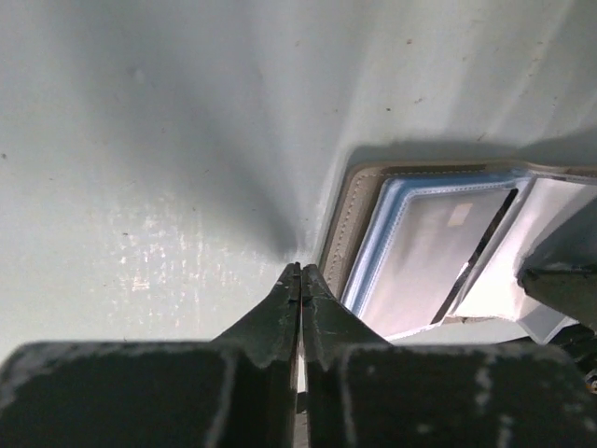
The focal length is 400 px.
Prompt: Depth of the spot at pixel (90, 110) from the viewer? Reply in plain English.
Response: Estimated at 4 in.

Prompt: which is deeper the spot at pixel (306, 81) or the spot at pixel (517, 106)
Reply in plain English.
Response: I'd go with the spot at pixel (517, 106).

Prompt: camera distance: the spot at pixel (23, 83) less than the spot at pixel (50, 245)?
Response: Yes

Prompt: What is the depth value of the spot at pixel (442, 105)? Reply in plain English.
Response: It's roughly 5 in from the lens.

